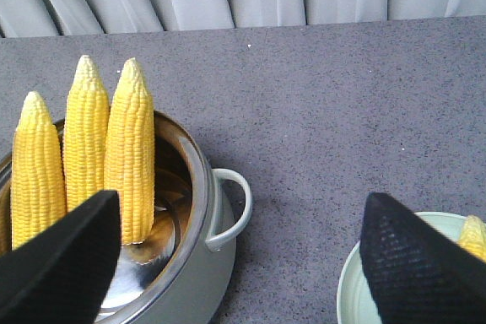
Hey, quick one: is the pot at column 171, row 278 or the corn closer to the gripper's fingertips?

pot

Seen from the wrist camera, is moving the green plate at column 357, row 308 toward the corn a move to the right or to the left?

left

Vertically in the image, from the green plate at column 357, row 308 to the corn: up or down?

up

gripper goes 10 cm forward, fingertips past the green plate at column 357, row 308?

No.

